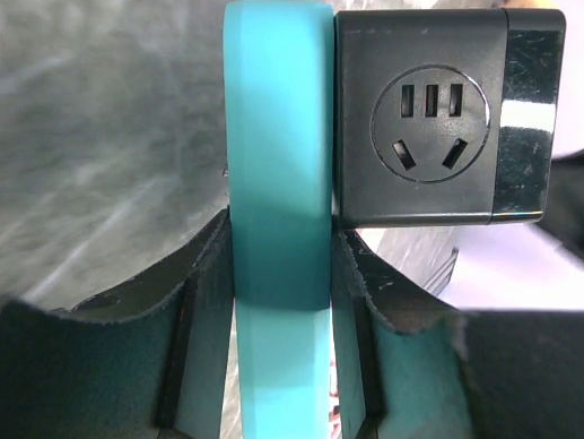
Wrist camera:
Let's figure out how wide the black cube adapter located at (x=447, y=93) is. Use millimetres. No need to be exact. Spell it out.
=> Sixty millimetres
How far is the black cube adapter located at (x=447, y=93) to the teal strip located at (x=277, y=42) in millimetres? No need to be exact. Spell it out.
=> Forty-eight millimetres
